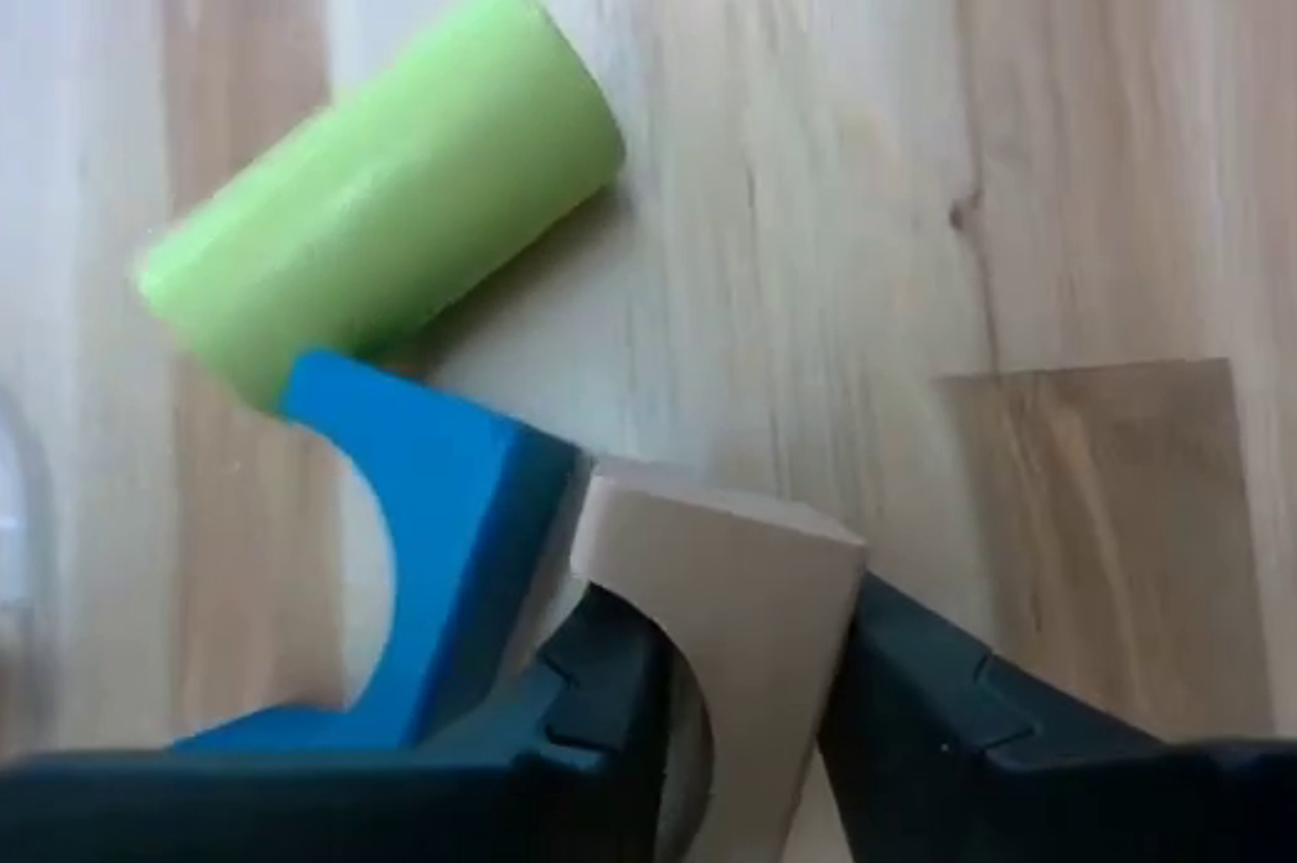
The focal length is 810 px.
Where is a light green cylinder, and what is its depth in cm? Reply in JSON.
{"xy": [432, 172], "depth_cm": 9.8}
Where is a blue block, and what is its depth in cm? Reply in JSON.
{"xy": [464, 472], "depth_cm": 9.1}
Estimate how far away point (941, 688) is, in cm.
6.7
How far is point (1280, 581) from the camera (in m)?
0.109
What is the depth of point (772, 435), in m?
0.117
